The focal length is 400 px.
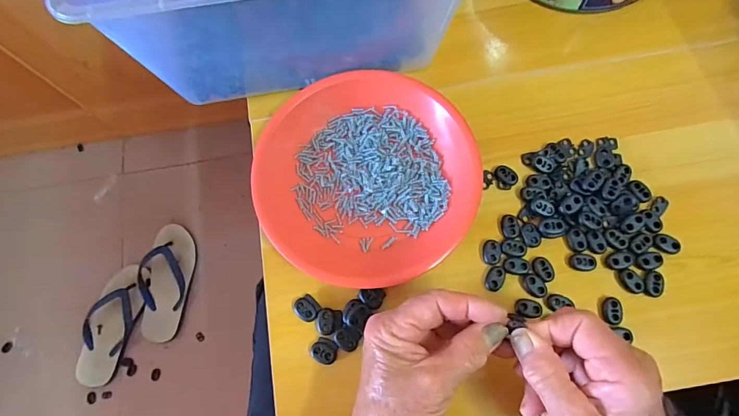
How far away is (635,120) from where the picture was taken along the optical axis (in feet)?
1.318

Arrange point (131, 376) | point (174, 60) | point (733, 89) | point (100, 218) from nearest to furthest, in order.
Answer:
point (174, 60) < point (733, 89) < point (131, 376) < point (100, 218)

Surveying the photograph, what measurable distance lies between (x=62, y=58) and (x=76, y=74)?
34mm

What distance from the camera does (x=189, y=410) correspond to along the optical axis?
775 millimetres

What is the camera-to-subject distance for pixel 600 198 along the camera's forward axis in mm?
354

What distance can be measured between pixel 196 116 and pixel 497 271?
767mm

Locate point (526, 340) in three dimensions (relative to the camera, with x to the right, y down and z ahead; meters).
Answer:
(0.101, 0.085, 0.260)

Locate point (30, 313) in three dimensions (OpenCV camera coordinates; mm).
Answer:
(-702, 217, 835)

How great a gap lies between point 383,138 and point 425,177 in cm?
5.4

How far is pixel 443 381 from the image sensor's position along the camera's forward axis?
24.7 centimetres

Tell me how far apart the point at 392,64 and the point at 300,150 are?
0.396ft

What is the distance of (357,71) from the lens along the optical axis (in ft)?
1.249

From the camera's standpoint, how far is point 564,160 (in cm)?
36.8

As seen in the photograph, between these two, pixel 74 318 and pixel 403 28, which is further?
pixel 74 318

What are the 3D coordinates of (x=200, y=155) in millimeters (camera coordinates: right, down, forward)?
(-385, -119, 918)

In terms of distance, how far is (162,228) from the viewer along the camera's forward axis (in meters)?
0.873

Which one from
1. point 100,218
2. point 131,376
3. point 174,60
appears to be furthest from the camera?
point 100,218

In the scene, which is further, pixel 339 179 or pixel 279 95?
pixel 279 95

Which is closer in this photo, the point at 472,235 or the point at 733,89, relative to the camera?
the point at 472,235

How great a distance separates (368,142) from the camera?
37.6 centimetres

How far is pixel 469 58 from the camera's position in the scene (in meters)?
0.491

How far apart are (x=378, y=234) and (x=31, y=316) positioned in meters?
0.870

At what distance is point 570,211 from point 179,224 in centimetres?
79.4
